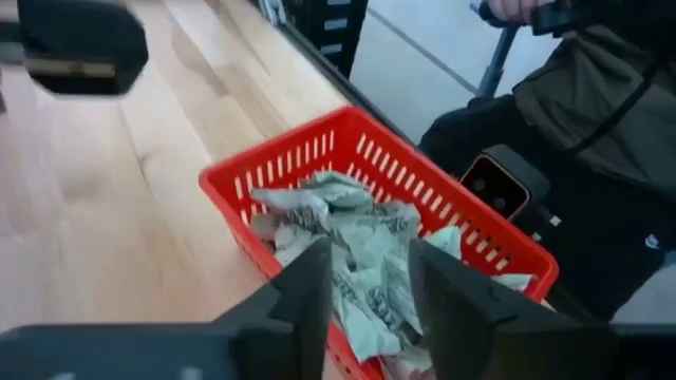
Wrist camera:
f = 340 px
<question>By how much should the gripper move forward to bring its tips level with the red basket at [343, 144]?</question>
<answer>Approx. 13 centimeters.</answer>
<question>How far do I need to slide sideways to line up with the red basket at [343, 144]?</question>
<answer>1 centimeter left.</answer>
